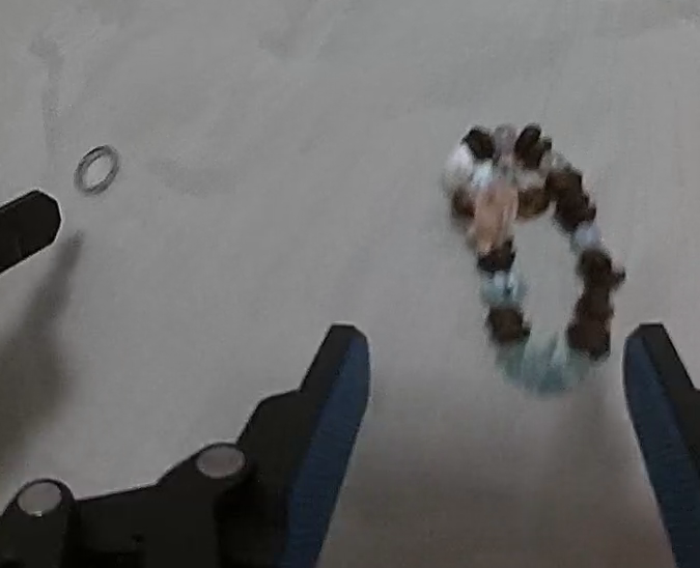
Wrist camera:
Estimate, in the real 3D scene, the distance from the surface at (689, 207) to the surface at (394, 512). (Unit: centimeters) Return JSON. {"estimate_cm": 11.7}
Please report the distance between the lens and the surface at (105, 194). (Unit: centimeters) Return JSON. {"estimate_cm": 23.6}
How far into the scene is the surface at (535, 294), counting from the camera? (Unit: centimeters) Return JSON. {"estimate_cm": 16.7}
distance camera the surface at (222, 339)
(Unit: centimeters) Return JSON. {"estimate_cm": 19.4}
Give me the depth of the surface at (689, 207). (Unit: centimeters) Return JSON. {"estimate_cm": 16.2}
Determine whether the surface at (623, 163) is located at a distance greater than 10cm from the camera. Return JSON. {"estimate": true}
